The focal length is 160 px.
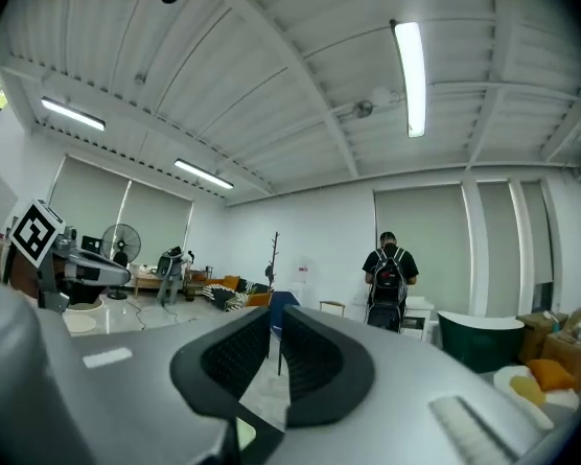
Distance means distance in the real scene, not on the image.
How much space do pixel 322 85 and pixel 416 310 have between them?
103.64 inches

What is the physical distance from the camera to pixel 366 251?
240.9cm

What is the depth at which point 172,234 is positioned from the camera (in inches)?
132.74

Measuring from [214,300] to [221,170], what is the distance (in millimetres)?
2677

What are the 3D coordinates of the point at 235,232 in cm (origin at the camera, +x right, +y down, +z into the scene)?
(-146.4, 0.2, 408.1)

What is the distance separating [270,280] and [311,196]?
5.890ft

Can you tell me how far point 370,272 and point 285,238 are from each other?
1919 millimetres

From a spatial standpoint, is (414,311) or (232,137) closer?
(414,311)

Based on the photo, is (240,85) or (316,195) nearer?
(240,85)

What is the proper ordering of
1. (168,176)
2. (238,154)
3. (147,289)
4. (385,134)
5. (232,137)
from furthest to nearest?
(168,176), (147,289), (238,154), (232,137), (385,134)

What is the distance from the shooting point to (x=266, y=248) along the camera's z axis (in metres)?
3.432

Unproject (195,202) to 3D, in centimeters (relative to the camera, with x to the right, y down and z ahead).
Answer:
(-253.1, -81.8, 379.6)

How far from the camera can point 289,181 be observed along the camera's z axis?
10.626 ft

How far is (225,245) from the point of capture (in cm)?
419.0

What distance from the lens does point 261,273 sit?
10.988 ft

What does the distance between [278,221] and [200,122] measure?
2347 millimetres

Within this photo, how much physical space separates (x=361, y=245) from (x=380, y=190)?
0.996 metres

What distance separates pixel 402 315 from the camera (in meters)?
1.310

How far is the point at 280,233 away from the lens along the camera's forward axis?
332.7cm

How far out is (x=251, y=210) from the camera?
155.98 inches

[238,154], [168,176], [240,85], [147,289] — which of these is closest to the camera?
[240,85]

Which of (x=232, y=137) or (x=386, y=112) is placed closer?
(x=386, y=112)

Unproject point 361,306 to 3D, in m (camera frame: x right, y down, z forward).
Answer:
(0.904, 0.937, 1.850)
